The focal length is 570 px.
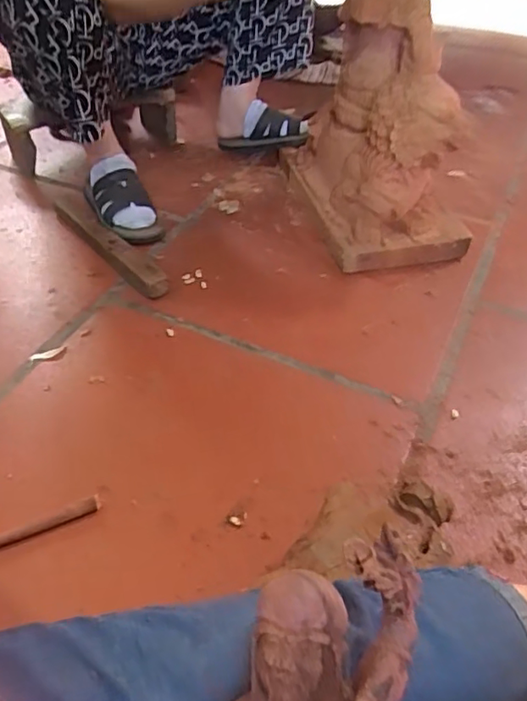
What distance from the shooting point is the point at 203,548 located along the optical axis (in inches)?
23.83

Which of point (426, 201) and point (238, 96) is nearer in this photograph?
point (426, 201)

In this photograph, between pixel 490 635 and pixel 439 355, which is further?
pixel 439 355

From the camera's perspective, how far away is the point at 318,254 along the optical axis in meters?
0.969

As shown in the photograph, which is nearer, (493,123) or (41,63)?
(41,63)

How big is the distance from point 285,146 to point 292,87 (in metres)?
0.376

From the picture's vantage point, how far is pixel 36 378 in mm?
768

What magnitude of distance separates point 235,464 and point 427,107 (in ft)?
1.780

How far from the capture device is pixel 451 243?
964 mm

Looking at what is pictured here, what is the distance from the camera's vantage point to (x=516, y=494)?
65.7 cm

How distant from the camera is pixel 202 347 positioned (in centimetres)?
81.8

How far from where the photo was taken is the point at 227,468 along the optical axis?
26.29 inches

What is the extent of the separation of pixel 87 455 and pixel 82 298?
304 millimetres

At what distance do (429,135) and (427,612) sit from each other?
0.661 meters

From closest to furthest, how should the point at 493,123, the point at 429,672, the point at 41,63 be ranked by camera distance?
the point at 429,672, the point at 41,63, the point at 493,123

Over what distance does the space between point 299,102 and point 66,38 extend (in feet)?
2.664

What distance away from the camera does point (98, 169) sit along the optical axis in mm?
1032

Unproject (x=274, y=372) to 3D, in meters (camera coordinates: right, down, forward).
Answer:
(0.013, 0.032, 0.779)

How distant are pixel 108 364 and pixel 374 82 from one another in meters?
0.580

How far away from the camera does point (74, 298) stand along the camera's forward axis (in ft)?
2.914

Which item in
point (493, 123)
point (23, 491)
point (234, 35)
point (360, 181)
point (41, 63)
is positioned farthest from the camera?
point (493, 123)

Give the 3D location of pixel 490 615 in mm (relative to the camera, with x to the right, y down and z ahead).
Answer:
(168, 198, 424)

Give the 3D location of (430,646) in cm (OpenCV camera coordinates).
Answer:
(11.4, 20.3, 38.7)
